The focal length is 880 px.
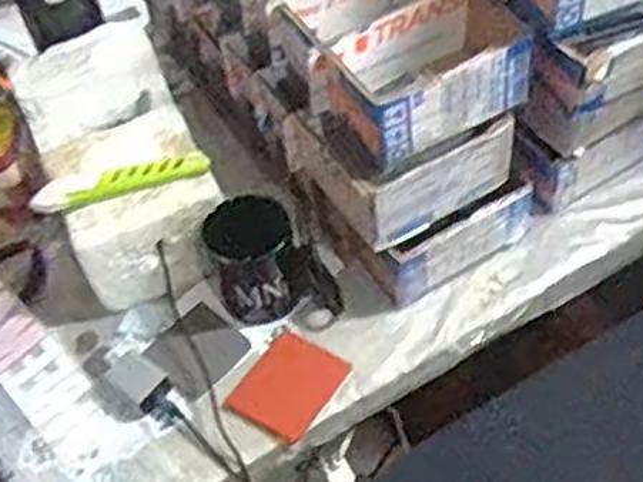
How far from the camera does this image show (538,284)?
85.0 cm

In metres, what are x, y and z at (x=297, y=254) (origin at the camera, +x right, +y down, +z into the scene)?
(-0.023, 0.013, 0.864)

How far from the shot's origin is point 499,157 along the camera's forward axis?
2.605ft

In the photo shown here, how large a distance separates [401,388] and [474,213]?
0.575 feet

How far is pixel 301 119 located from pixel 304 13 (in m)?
0.095

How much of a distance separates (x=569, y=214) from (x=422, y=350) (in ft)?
0.715

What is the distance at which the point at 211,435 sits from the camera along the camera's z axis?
2.596 ft

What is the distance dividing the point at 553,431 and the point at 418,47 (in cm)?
36.5

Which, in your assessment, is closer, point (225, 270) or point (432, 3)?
point (432, 3)

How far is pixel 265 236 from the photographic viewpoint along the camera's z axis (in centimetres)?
85.9

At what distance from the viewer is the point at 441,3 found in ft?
2.555

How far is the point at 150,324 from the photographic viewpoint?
2.861ft

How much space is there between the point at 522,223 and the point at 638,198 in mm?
135

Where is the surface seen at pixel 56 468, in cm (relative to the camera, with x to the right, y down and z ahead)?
(-23.1, 19.8, 78.3)

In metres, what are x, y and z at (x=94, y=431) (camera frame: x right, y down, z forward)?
(-0.202, 0.170, 0.800)

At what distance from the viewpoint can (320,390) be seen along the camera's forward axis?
799 millimetres

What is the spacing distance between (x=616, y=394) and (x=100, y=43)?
1.993ft

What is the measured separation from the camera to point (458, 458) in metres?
0.629

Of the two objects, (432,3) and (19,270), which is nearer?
(432,3)

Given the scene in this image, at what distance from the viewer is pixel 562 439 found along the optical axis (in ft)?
2.023
